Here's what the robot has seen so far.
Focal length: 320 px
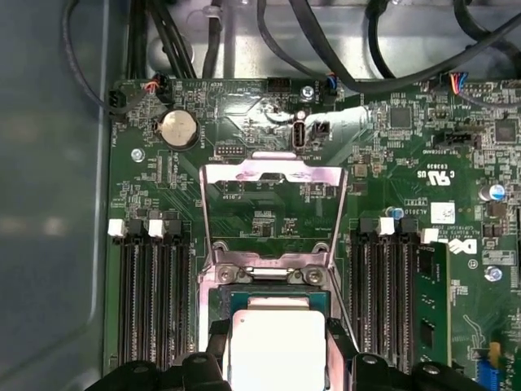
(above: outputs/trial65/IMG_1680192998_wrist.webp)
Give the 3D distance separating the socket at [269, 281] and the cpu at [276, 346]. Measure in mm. 33 mm
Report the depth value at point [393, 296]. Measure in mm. 170 mm
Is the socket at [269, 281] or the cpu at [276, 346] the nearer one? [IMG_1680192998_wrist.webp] the cpu
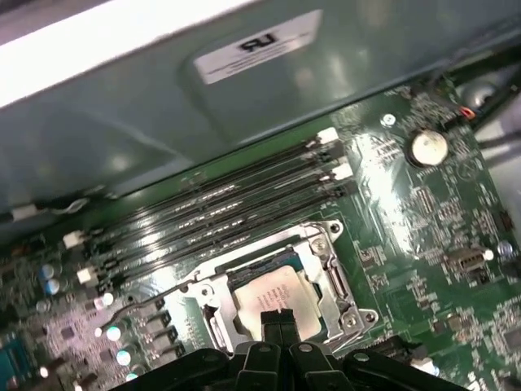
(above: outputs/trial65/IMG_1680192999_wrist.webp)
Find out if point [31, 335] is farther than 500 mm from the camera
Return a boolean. false
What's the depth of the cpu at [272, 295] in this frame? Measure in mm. 179 mm
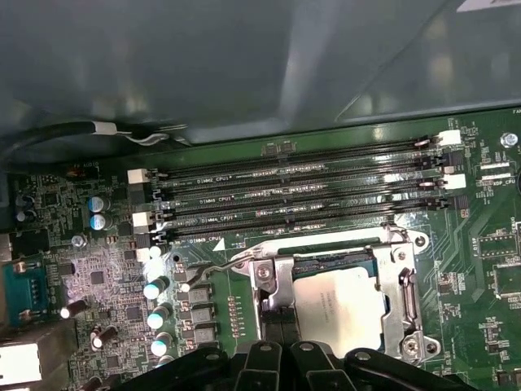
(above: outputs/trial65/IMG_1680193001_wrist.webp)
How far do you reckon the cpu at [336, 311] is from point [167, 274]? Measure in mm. 88 mm
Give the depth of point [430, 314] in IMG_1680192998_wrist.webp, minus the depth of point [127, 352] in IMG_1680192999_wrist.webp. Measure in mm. -27 mm
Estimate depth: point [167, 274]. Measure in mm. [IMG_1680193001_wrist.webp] 168 mm
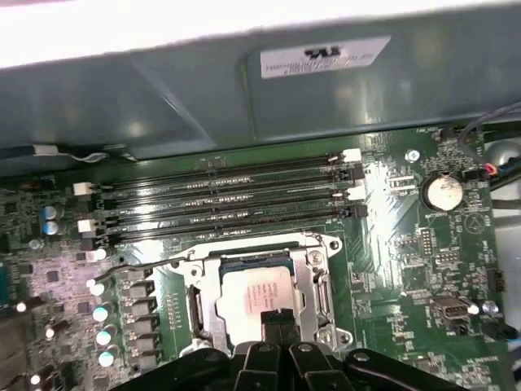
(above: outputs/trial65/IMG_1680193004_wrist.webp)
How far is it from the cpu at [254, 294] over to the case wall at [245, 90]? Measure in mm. 122 mm
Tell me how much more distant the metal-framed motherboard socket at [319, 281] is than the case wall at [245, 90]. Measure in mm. 88 mm
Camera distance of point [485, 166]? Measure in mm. 170 mm
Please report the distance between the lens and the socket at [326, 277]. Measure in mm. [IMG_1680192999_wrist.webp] 181 mm
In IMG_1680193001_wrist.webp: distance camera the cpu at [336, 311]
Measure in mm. 161 mm
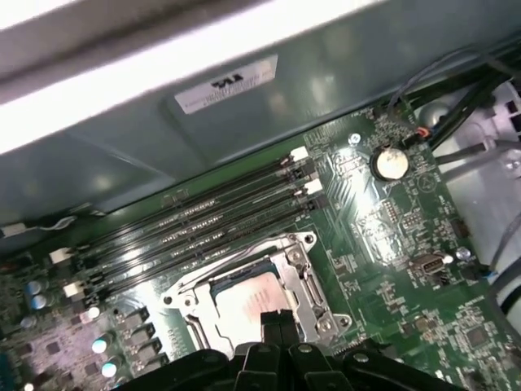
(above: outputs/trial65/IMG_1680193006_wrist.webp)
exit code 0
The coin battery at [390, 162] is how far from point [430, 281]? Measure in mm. 80 mm
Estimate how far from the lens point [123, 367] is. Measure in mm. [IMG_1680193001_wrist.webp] 169 mm
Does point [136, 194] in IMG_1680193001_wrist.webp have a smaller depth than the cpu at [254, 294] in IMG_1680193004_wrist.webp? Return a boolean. true
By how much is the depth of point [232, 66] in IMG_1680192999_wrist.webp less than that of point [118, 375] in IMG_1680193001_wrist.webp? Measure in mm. 88 mm
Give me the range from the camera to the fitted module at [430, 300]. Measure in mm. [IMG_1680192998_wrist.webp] 153 mm
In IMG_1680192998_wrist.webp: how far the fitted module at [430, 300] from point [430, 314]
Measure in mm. 7 mm
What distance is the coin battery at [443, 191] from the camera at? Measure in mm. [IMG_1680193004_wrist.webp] 184 mm
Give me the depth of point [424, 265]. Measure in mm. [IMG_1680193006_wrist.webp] 193 mm
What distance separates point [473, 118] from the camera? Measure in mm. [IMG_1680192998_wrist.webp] 178 mm
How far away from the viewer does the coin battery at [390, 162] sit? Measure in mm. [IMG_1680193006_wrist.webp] 200 mm
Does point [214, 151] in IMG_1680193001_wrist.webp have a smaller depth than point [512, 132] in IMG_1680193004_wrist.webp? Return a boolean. true
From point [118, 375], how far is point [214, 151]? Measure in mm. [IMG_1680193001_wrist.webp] 128 mm
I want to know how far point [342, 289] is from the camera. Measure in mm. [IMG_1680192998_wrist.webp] 173 mm
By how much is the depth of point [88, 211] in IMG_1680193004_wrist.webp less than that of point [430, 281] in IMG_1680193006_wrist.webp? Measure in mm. 29 mm
